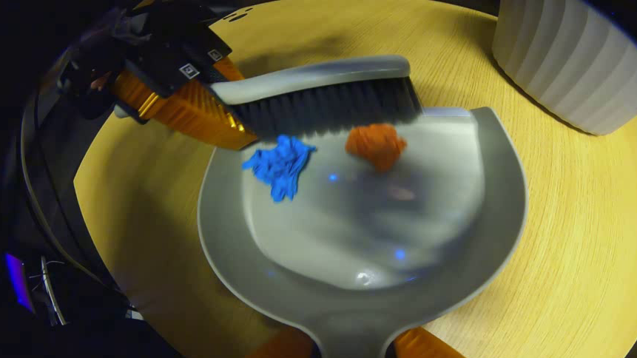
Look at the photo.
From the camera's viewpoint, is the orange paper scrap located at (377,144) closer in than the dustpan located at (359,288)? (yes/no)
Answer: no
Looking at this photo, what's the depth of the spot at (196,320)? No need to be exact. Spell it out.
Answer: fifteen centimetres
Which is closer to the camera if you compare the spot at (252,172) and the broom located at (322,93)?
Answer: the broom located at (322,93)
